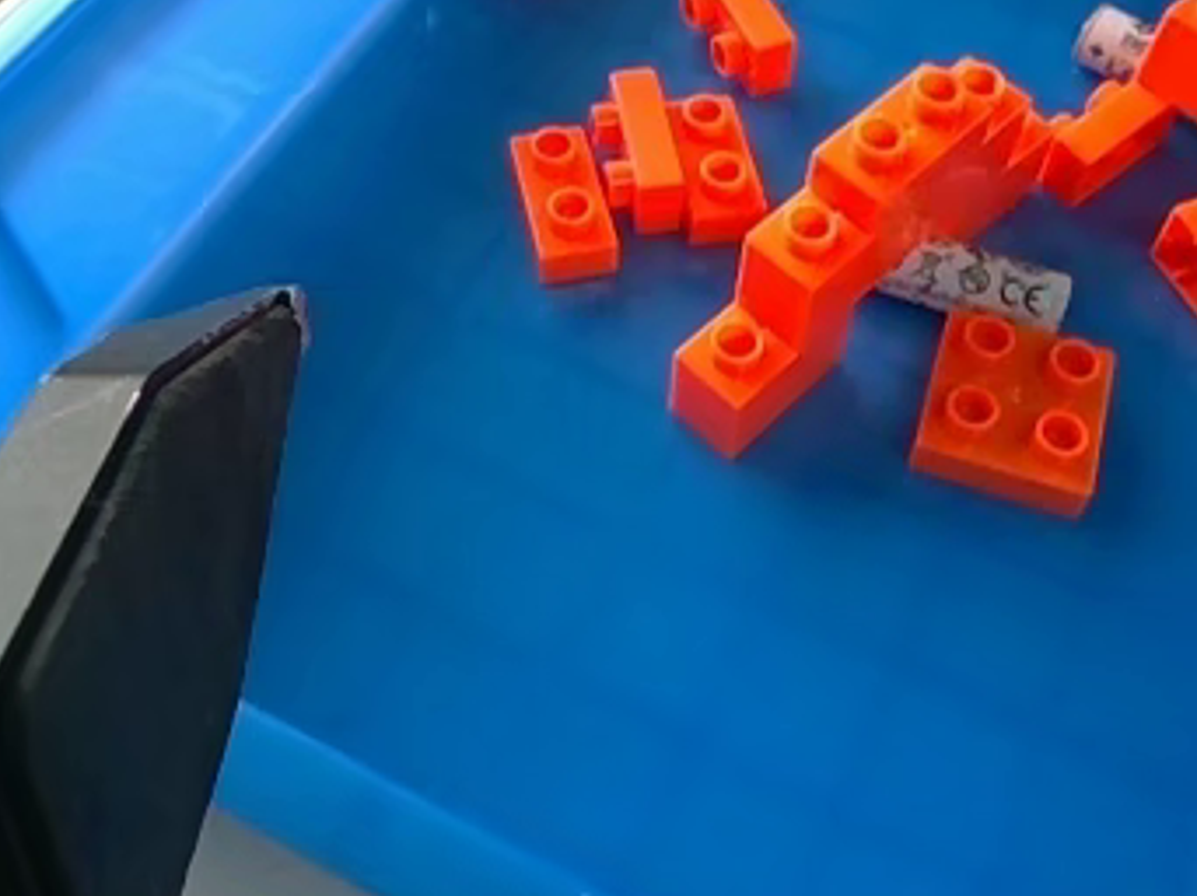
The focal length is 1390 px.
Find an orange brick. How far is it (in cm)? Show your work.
Location: (1013, 421)
Edge pixels: (928, 387), (1103, 436)
Apparent size = sqrt((1103 - 928)^2 + (436 - 387)^2) = 182 px
True size: about 3.0 cm
Distance = focal length * true size / apparent size = 1390 * 3.0 / 182 = 22.9 cm
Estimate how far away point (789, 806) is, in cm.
20.3
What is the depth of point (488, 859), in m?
0.142
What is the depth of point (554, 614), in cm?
22.3
